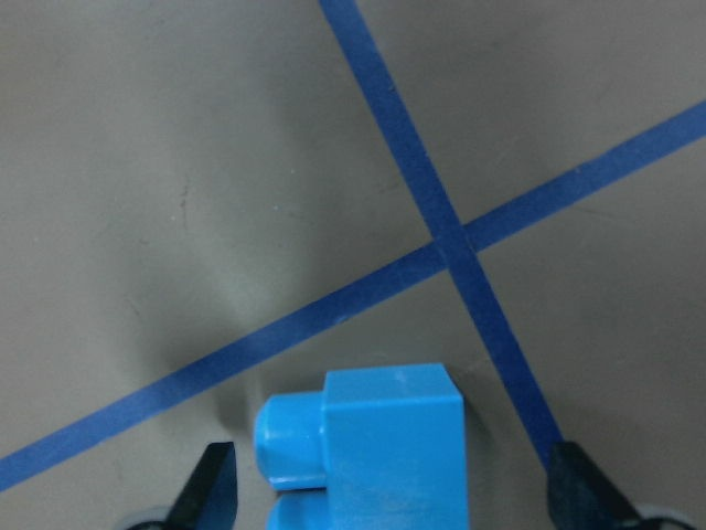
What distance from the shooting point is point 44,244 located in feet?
0.528

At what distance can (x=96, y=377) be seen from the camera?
165mm

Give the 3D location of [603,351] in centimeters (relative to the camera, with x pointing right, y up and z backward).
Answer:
(8.1, -2.7, -16.6)

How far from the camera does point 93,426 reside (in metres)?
0.166

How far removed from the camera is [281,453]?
0.464 feet

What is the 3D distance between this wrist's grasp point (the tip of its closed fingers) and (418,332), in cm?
3.7

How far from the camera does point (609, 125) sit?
0.160 metres

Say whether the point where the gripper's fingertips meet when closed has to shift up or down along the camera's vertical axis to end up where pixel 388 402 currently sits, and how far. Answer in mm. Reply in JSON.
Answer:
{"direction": "up", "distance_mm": 22}

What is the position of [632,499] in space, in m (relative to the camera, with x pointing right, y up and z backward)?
(0.093, -0.078, -0.171)

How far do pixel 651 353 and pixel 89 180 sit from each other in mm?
187

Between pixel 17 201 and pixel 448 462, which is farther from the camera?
pixel 17 201

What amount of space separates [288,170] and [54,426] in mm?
113

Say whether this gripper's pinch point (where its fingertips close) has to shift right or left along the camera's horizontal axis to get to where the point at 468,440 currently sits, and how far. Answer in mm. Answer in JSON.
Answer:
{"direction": "right", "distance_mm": 25}

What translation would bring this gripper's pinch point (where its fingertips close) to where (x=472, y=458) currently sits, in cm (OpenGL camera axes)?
(2.6, -0.6, -0.9)

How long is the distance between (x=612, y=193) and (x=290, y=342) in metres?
0.113

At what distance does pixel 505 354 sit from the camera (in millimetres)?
166

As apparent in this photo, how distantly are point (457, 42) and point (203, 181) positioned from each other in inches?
3.51

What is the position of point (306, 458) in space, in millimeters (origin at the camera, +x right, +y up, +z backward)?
(-14, -53, -141)

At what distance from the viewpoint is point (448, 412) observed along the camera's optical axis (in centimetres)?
13.4

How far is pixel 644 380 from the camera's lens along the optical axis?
16.7 centimetres

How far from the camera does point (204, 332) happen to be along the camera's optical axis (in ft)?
0.539

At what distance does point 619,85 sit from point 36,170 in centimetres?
18.3

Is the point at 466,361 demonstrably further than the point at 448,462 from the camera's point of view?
Yes

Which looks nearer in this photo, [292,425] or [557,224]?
[292,425]

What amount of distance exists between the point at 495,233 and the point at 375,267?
4.0 centimetres
